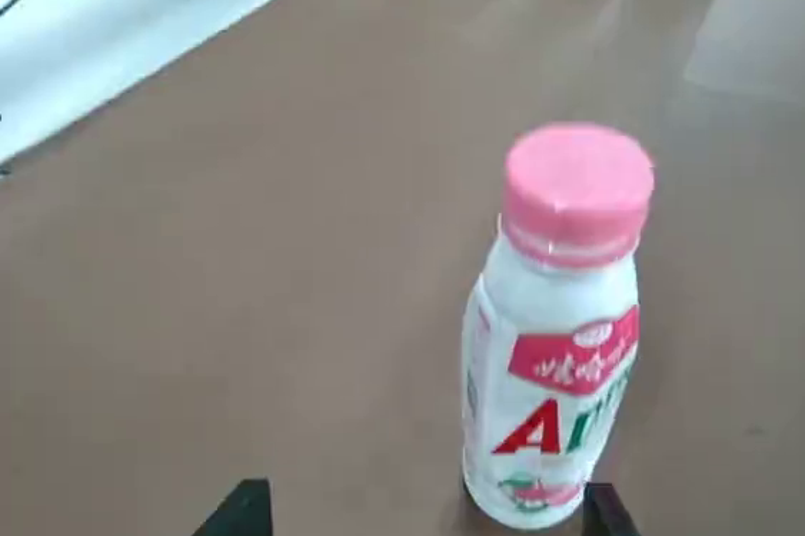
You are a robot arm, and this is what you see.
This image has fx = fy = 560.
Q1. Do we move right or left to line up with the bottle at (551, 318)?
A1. Should be right.

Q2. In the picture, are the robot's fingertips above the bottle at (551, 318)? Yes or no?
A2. No.

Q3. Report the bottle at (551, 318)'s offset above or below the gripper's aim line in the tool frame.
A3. It's 4.8 centimeters up in the gripper's frame.

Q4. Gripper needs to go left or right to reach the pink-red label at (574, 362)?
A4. Right!

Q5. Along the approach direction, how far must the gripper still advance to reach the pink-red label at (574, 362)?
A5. Still 2.1 centimeters.

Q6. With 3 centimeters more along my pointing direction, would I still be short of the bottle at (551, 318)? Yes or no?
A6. no

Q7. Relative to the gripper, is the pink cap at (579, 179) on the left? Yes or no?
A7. no

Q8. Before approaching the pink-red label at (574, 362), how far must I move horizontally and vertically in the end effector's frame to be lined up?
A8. Go 4.3 centimeters right and 3.3 centimeters up.

